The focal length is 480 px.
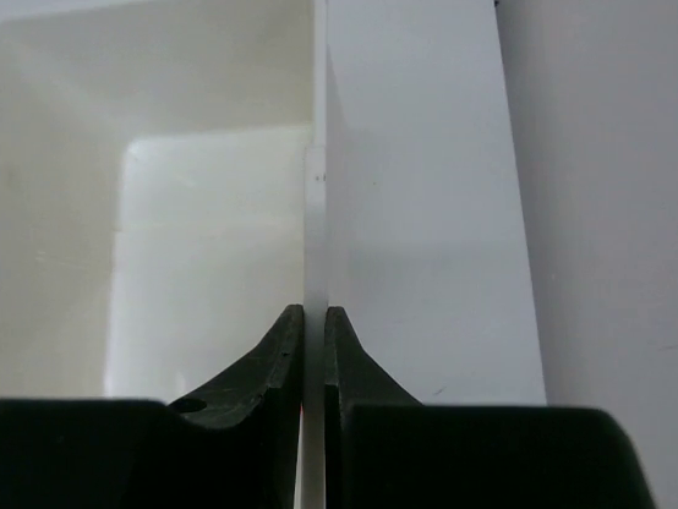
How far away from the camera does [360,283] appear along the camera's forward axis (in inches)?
14.27

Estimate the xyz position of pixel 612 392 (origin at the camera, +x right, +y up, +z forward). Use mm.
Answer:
(224, -113, 391)

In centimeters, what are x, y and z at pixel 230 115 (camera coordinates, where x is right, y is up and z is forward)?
(-5.7, 7.3, 25.3)

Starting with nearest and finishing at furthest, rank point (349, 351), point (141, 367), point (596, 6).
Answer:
point (349, 351)
point (141, 367)
point (596, 6)

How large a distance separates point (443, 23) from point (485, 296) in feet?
0.813

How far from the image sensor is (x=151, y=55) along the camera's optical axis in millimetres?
216

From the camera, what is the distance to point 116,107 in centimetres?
24.6

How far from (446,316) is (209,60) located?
0.265 m

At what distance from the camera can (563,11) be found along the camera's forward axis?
1.394 feet

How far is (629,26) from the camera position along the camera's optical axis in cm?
36.9

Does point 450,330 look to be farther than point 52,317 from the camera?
Yes

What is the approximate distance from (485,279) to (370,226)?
0.382 feet

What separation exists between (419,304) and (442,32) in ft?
0.808

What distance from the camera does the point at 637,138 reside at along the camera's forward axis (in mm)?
368

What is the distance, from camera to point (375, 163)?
0.383m

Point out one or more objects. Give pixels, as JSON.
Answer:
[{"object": "white tray", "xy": [315, 149]}]

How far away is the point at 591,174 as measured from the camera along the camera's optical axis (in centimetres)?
40.4

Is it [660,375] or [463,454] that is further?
[660,375]
